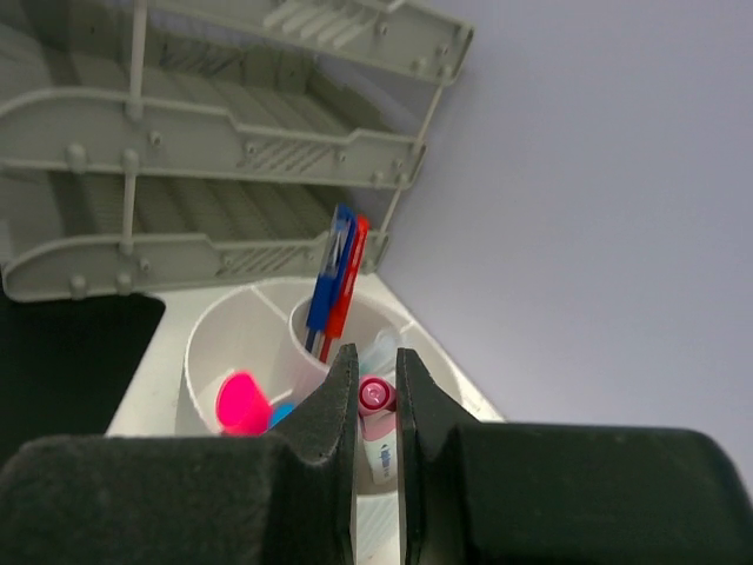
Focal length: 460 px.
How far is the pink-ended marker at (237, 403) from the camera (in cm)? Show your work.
Real size ~ 2.1 cm
Edges: (215, 403), (268, 403)
Size in the image = 268 - 215 = 53 px
Depth = focal length * real size / size in the image = 460 * 2.1 / 53 = 18.2 cm
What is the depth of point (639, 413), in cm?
31.6
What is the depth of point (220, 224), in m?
0.478
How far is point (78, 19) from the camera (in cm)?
41.9
